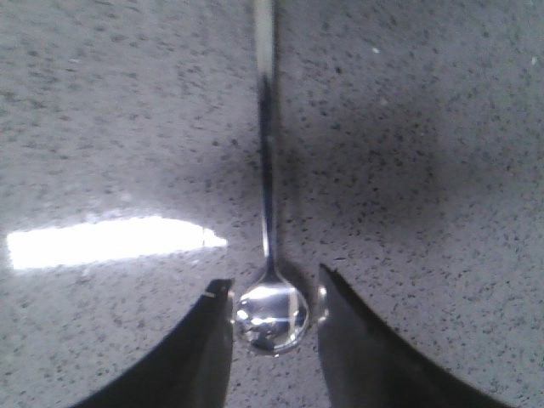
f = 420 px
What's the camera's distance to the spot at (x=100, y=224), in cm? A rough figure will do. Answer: Its depth is about 20 centimetres.
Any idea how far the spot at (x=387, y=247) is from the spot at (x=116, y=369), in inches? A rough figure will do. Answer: Best guess: 6 inches.
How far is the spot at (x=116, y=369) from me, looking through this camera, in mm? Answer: About 213 millimetres.
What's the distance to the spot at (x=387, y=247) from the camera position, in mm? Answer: Somewhere near 211 millimetres.
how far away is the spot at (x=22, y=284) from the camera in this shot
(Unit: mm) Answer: 204 millimetres from the camera.
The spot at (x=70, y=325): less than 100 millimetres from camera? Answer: No.
